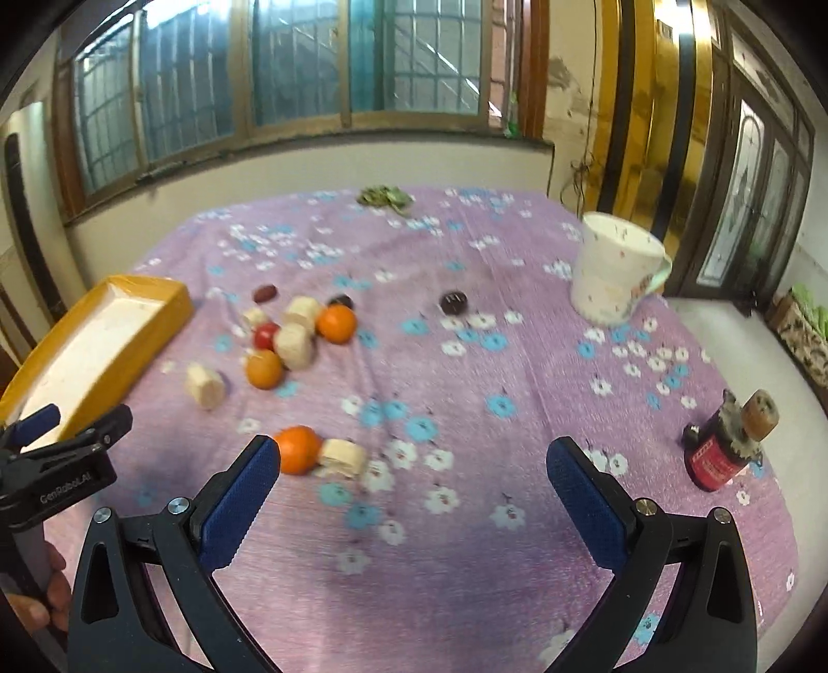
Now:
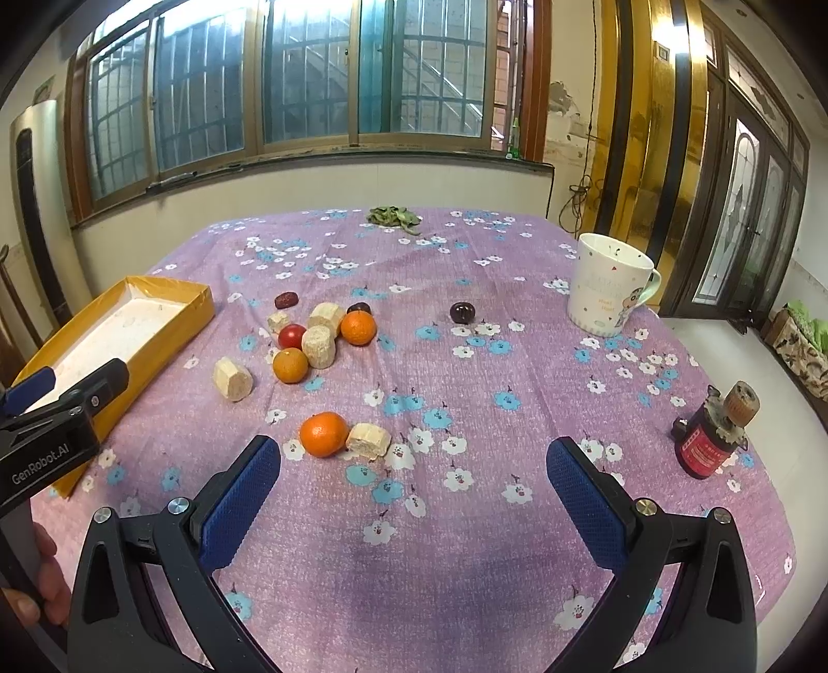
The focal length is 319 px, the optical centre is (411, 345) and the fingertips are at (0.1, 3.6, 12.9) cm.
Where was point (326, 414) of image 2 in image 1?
[297, 428]
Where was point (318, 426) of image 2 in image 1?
[288, 442]
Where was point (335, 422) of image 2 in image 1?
[305, 438]
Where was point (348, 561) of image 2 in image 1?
[320, 589]
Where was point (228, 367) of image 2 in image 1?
[197, 374]
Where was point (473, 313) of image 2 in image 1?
[465, 303]
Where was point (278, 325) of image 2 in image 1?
[254, 324]
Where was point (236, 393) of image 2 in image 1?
[209, 401]
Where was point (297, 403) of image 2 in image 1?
[270, 411]
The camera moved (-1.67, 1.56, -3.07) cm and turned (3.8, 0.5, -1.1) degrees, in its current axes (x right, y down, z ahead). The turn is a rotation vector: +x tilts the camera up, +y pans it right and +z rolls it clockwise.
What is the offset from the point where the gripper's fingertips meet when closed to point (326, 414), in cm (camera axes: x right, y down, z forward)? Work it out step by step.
Match in image 1: (297, 428)
Lens distortion: too large to triangulate
Depth by eye ≈ 20.9 cm
Right of the camera ≈ -5.8 cm
Down from the camera ≈ 4.7 cm
From the fingertips = (right, down, depth) − fingertips = (-5.8, 4.7, 20.9) − (0.1, 3.6, 12.9) = (-5.9, 1.1, 8.0) cm
Would the fingertips close on that exact spot? no
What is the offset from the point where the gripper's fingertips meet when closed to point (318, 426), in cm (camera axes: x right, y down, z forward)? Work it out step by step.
Match in image 1: (288, 442)
Lens distortion: too large to triangulate
Depth by eye ≈ 20.0 cm
Right of the camera ≈ -6.2 cm
Down from the camera ≈ 5.4 cm
From the fingertips = (right, down, depth) − fingertips = (-6.2, 5.4, 20.0) − (0.1, 3.6, 12.9) = (-6.3, 1.8, 7.1) cm
Would the fingertips close on that exact spot? no
